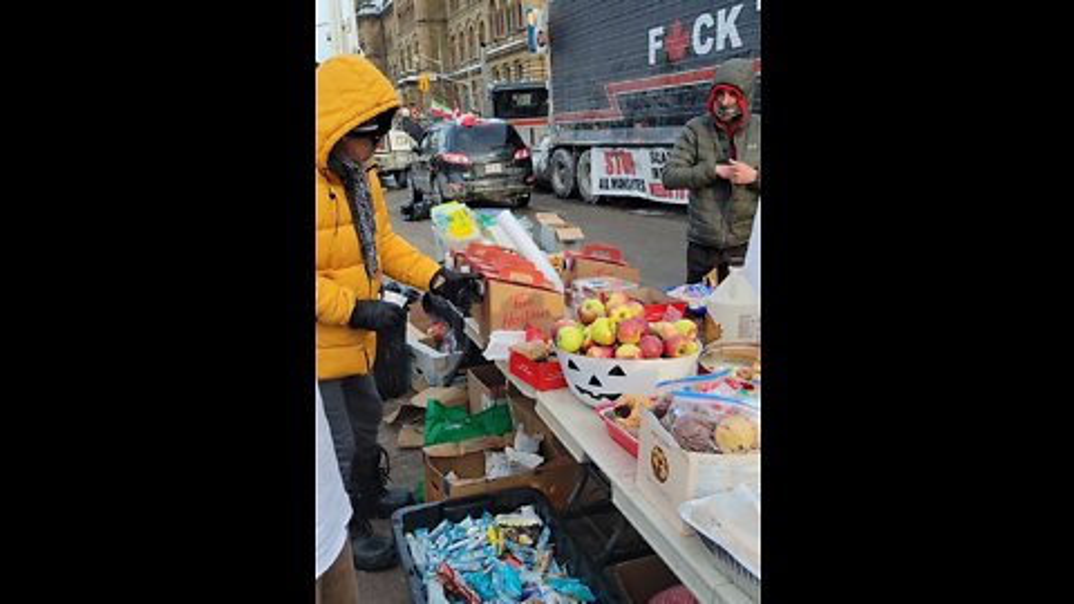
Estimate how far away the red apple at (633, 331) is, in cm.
234.3
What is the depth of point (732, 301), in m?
2.660
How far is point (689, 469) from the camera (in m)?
1.710
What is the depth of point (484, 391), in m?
3.857
